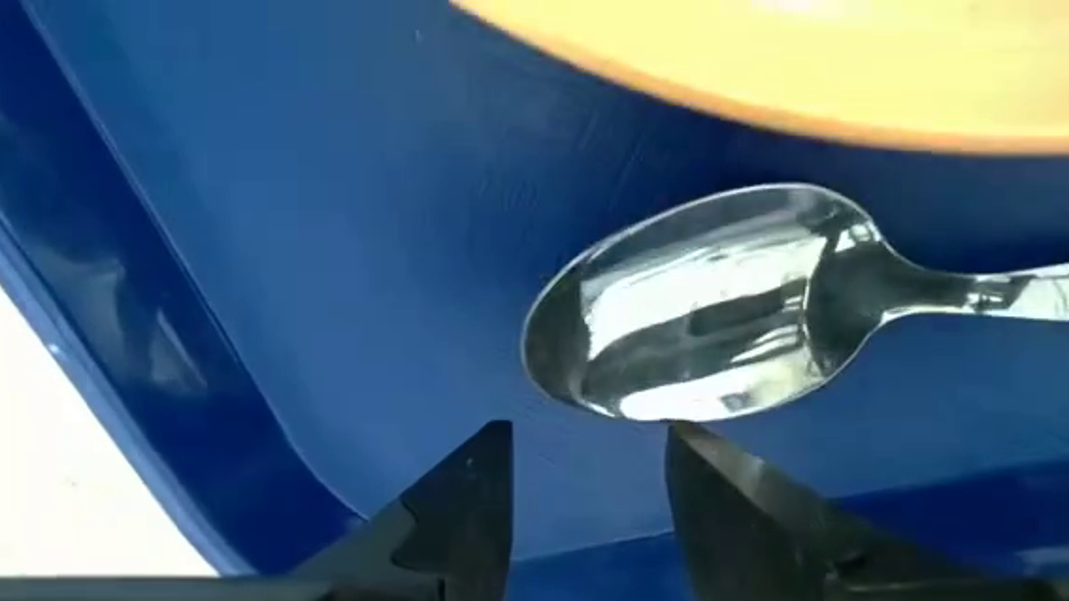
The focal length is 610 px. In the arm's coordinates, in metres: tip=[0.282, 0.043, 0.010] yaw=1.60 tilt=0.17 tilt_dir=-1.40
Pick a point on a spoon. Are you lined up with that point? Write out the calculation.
Spoon: pixel (713, 311)
Where the gripper would land: (609, 399)
Offset right in the image ≈ 0.019 m
Offset up in the image ≈ 0.020 m
Image right, in the arm's axes = (cos(yaw), sin(yaw)) = (cos(1.60), sin(1.60)) = (-0.029, 1.000)
Image up, in the arm's axes = (-sin(yaw), cos(yaw)) = (-1.000, -0.029)
Move = offset right × image right + offset up × image up = 0.019 × (-0.029, 1.000) + 0.020 × (-1.000, -0.029) = (-0.021, 0.018) m
Goal = tip + move = (0.282, 0.043) + (-0.021, 0.018) = (0.261, 0.061) m
Distance to move = √((-0.021)² + 0.018²) = 0.028 m
Lined up (within 0.02 m)? 0.028 ≥ 0.02, so no
